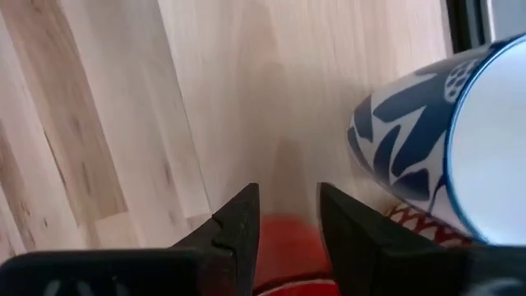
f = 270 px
Question: pointing at the slate-blue mug seen at <437, 131>: required horizontal and vertical move
Give it in centimeters.
Answer: right by 4.9 cm, then up by 2.9 cm

Question: Along the viewing direction, how far away is the slate-blue mug seen at <437, 131>, in centimeters?
Answer: 9.2 cm

